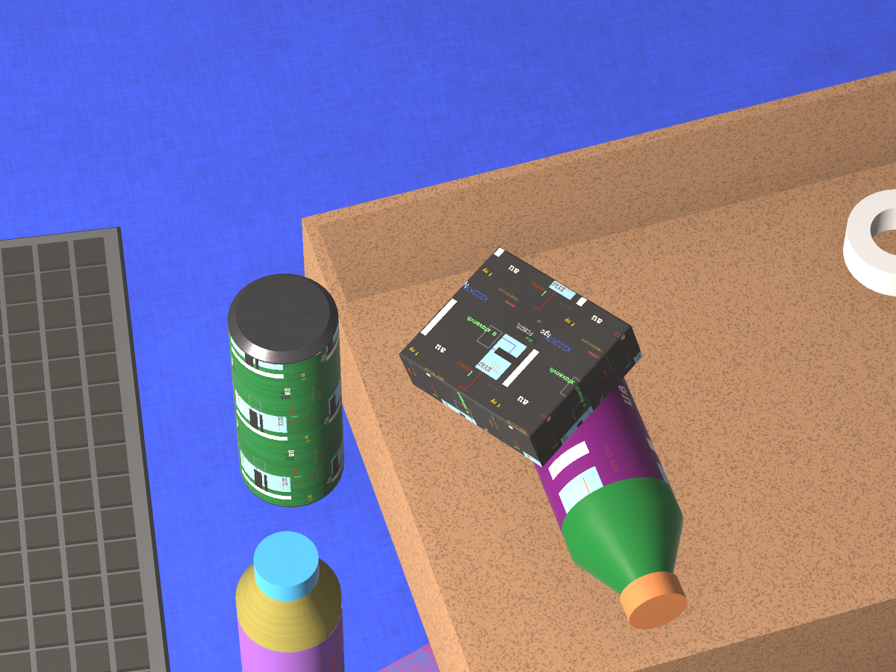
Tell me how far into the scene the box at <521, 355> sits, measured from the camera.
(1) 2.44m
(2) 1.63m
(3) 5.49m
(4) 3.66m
(2)
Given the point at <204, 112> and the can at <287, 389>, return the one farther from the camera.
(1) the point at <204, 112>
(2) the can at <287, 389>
(1)
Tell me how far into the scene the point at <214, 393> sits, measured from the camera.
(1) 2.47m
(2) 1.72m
(2)
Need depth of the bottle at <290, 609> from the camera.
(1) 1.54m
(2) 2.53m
(1)
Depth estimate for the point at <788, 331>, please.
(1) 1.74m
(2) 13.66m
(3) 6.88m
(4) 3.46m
(1)
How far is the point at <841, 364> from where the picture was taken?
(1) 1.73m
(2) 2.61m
(1)
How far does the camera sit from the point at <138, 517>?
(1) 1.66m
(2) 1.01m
(1)
